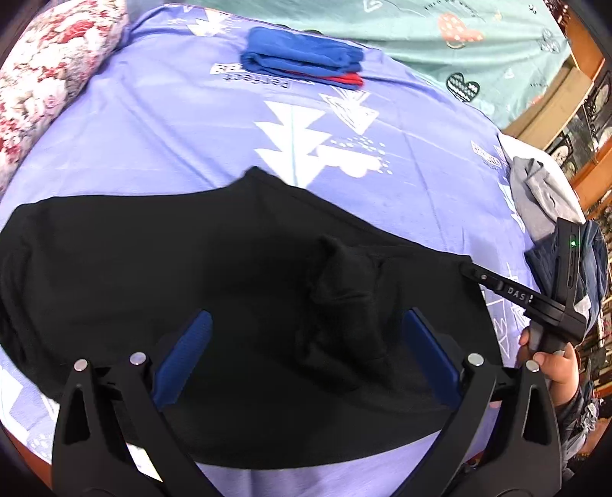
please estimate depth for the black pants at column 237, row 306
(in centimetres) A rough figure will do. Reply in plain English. Along the camera's viewing axis, the black pants at column 237, row 306 is 16 cm out.
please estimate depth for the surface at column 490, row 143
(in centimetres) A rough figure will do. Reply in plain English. Along the camera's viewing axis, the surface at column 490, row 143 is 53 cm out.
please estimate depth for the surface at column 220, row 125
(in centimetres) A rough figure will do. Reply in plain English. Along the camera's viewing axis, the surface at column 220, row 125 is 25 cm out.
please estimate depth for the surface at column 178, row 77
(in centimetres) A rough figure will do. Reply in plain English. Along the camera's viewing axis, the surface at column 178, row 77 is 26 cm out.
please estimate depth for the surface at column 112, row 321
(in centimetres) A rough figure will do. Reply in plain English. Along the camera's viewing axis, the surface at column 112, row 321 is 12 cm out.
